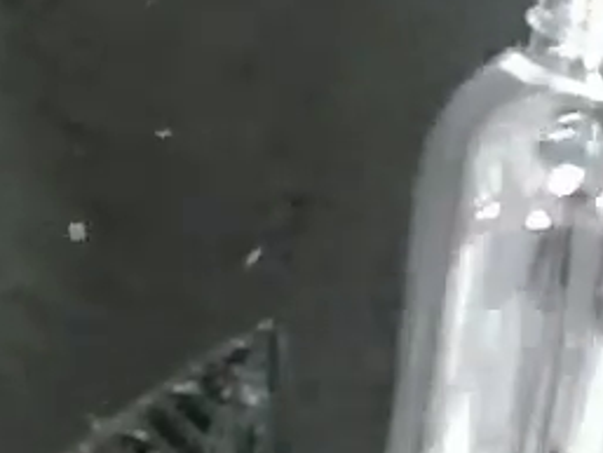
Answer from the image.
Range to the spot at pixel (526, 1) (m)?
0.151 meters
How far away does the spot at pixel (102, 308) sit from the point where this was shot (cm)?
17.8 centimeters
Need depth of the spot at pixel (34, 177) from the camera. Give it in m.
0.170 meters
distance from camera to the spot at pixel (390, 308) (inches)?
6.8 inches
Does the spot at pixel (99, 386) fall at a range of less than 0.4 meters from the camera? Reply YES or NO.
YES
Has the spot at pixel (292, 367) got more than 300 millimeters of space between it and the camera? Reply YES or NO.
NO
